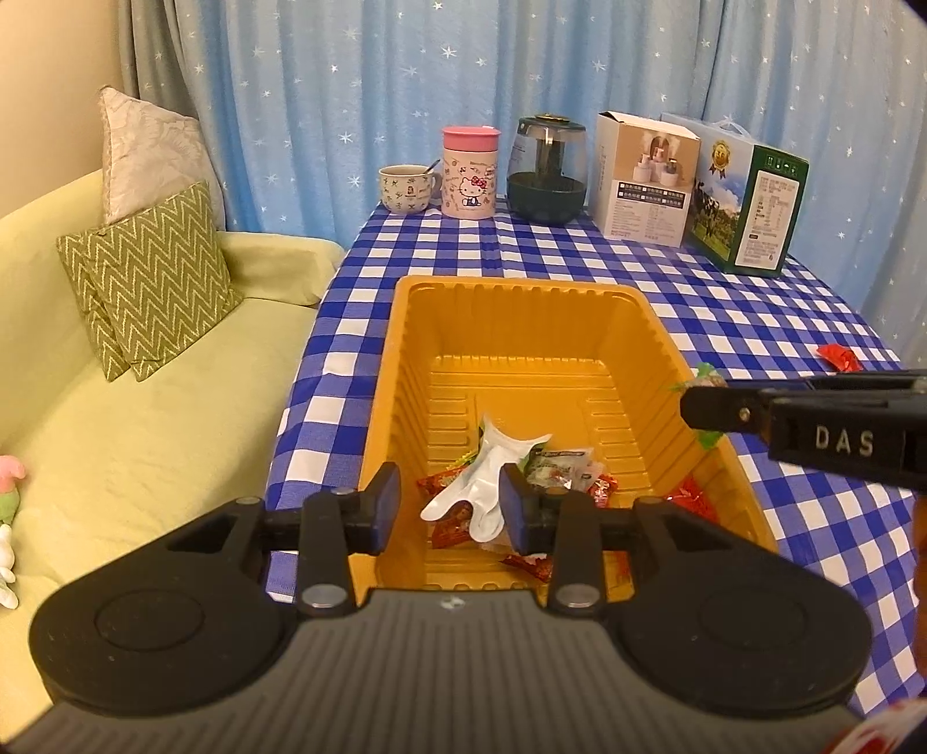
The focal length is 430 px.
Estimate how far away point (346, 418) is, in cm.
31.5
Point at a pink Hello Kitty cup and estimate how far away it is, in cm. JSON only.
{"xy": [470, 174], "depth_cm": 59.4}
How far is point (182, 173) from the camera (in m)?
0.889
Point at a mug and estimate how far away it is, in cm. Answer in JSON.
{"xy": [406, 189], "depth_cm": 61.3}
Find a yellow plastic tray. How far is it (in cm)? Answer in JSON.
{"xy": [400, 325], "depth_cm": 29.8}
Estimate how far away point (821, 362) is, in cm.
38.2
